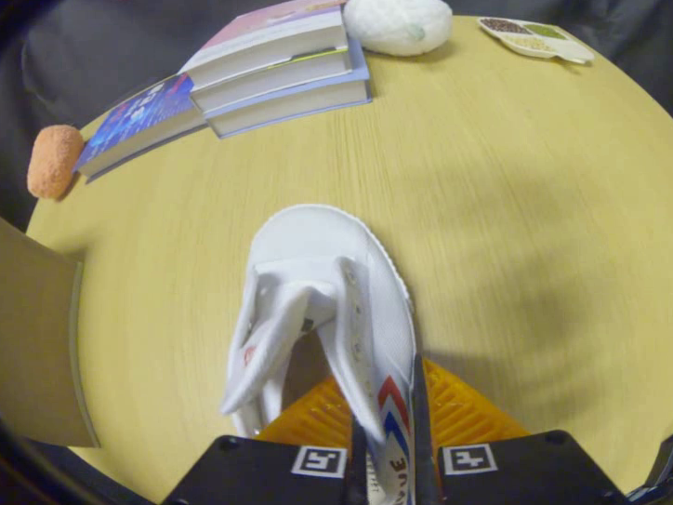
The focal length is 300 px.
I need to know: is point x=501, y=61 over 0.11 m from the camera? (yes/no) yes
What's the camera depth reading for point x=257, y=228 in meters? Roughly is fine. 0.23 m
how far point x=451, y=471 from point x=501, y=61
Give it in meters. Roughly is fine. 0.43 m
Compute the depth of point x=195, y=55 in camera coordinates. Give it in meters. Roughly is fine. 0.23 m
